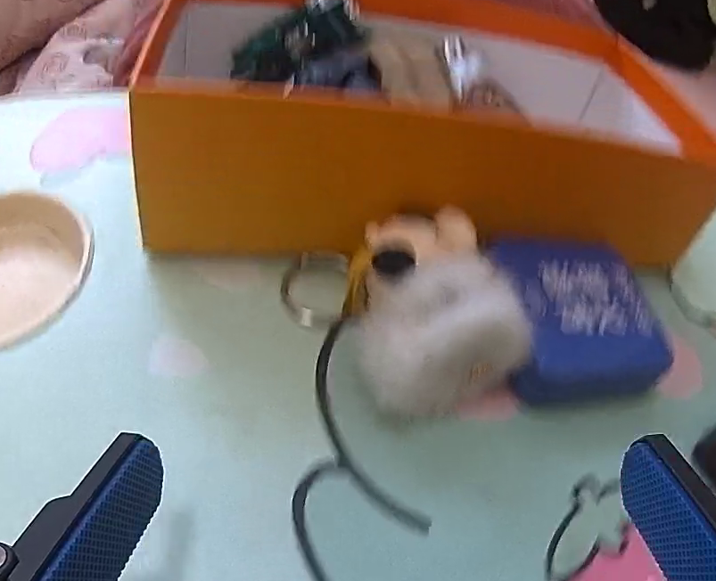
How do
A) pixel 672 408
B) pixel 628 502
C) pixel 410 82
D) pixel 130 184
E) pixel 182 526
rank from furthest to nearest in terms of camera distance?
pixel 410 82 → pixel 130 184 → pixel 672 408 → pixel 182 526 → pixel 628 502

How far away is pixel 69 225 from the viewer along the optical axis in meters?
0.19

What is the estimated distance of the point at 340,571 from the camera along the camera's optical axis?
13.1 centimetres

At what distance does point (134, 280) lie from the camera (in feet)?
0.59

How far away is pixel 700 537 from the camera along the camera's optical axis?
0.234ft

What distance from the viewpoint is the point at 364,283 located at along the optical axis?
174 millimetres

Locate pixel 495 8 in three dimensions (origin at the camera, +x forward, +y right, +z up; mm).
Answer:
(248, 68, 144)

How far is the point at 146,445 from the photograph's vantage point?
0.11 metres

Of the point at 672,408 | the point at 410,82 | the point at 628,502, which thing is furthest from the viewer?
the point at 410,82

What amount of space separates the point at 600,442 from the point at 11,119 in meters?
0.29

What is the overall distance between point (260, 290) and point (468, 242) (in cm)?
7.2

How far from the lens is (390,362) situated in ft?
0.49

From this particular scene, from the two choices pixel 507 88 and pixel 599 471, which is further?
pixel 507 88

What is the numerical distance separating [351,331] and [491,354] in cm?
5.1

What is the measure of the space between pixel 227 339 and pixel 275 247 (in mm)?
37

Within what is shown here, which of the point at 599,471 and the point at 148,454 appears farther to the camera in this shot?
the point at 599,471

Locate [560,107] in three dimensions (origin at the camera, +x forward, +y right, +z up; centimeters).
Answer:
(29.6, 11.8, 10.8)

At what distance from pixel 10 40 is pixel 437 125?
0.43 meters

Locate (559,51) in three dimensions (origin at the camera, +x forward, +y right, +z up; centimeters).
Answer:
(26.9, 11.0, 13.2)

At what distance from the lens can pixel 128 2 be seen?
17.49 inches

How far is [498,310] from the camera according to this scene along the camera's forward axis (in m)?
0.14

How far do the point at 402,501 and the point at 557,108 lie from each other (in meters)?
0.25

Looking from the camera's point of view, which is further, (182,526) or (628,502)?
(182,526)
